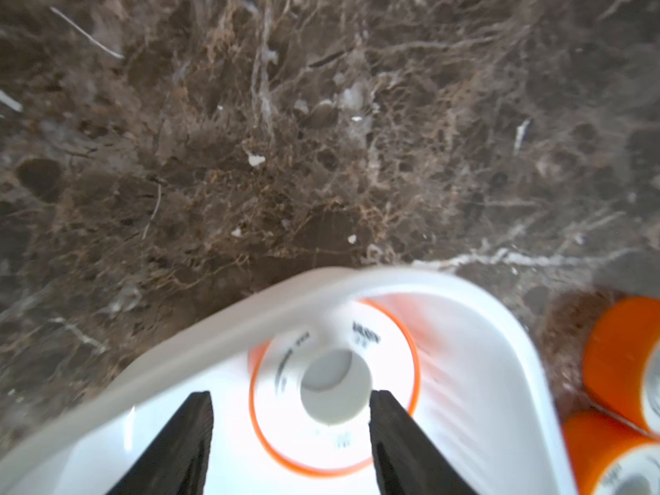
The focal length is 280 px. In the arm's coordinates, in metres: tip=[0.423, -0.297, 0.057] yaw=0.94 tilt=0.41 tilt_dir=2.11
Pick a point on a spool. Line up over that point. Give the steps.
Spool: pixel (318, 370)
Where the gripper would land: (283, 382)
Offset right in the picture ~ 0.016 m
Offset up in the picture ~ -0.001 m
Picture right, in the arm's axes = (cos(yaw), sin(yaw)) = (cos(0.94), sin(0.94)) = (0.590, 0.808)
Picture up, in the arm's axes = (-sin(yaw), cos(yaw)) = (-0.808, 0.590)
Move = offset right * picture right + offset up * picture up = 0.016 * (0.590, 0.808) + (-0.001) * (-0.808, 0.590) = (0.010, 0.012) m
New position = tip + move = (0.423, -0.297) + (0.010, 0.012) = (0.433, -0.285) m
Distance to move = sqrt(0.010**2 + 0.012**2) = 0.016 m
Already lined up (within 0.02 m)? 0.016 < 0.02, so yes
